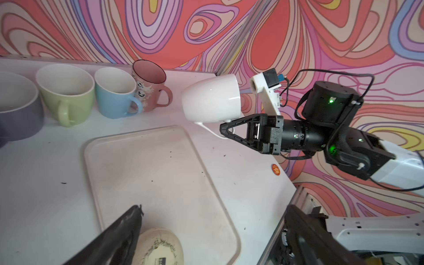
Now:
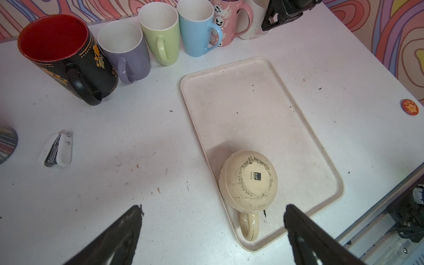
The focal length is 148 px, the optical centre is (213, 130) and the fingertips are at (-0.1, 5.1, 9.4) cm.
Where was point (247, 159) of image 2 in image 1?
[152, 243]
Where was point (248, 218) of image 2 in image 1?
out of view
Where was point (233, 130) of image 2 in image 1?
[145, 201]
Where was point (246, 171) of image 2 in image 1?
[150, 259]
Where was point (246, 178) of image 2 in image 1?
out of view
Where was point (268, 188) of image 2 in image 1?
out of view
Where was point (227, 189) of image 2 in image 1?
out of view
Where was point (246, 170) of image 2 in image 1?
[150, 258]
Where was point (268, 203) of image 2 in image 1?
out of view
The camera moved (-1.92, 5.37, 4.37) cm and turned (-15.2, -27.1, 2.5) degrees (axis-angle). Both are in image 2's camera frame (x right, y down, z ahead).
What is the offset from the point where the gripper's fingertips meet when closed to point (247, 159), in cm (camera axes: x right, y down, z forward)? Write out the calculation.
In image 1: (152, 243)
Lens distortion: small, but non-square pixels can throw off triangulation
Estimated depth ≈ 24.1 cm
Right of the camera ≈ 5.5 cm
Down from the camera ≈ 4.4 cm
From the fingertips = (right, down, depth) - fingertips = (5.5, 4.4, 24.1) - (-0.1, 5.1, 9.4) = (5.6, -0.7, 14.7) cm
Is that point where the fingertips would close? no
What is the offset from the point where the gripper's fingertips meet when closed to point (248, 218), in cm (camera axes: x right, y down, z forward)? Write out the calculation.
In image 1: out of view, so can't triangulate
Estimated depth ≈ 23.6 cm
Right of the camera ≈ 5.5 cm
Down from the camera ≈ 13.2 cm
From the fingertips = (right, down, depth) - fingertips = (5.5, 13.2, 23.6) - (-0.1, 5.1, 9.4) = (5.6, 8.1, 14.2) cm
Is that point where the fingertips would close? no
